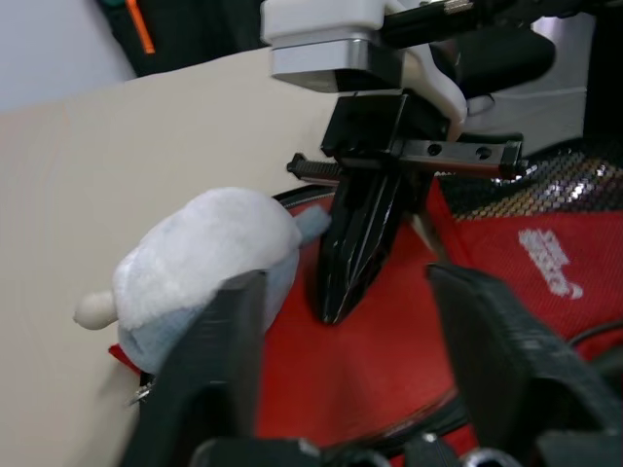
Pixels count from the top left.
What margin of depth does pixel x=93, y=51 have over pixel x=387, y=392? Roughly is fine.
=> 0.81 metres
Range to pixel x=183, y=452? Roughly is fine.
=> 0.06 metres
What's the camera's distance to pixel x=224, y=345? Roughly is fine.
=> 0.07 metres
What's the distance from my viewpoint to pixel x=84, y=413? Roughly is fine.
=> 0.17 metres
Distance of pixel x=250, y=210 from the lens? Roughly is fine.
=> 0.15 metres
i need the depth for pixel x=408, y=393
Roughly is fine.
=> 0.14 metres
